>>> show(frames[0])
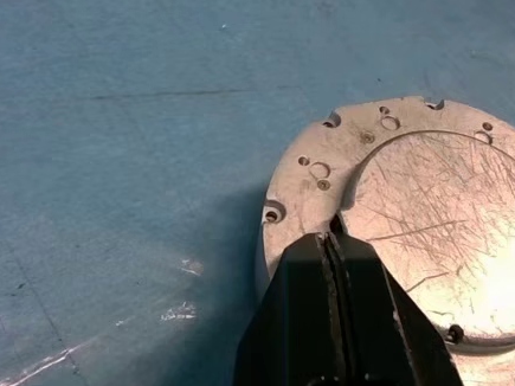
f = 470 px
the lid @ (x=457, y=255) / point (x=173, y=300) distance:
7.4 cm.
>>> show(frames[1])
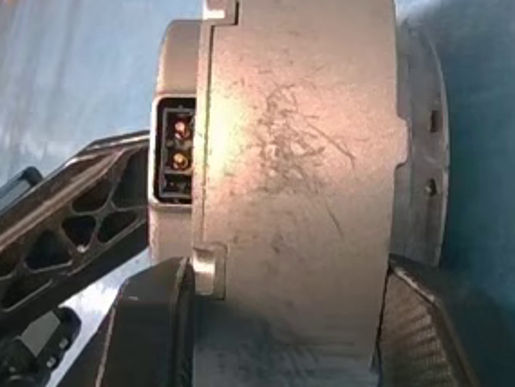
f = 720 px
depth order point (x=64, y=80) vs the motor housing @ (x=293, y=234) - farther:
Point (x=64, y=80).
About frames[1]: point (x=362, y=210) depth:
9.1 cm.
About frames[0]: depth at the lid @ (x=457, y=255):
10.5 cm.
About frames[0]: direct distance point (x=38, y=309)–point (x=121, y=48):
9.2 cm.
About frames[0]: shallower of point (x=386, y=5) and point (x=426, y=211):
Point (x=426, y=211).
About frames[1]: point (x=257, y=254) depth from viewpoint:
9.1 cm.
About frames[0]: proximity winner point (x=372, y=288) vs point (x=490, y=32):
Point (x=372, y=288).
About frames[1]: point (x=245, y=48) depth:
9.5 cm.
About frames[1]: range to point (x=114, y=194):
14.6 cm.
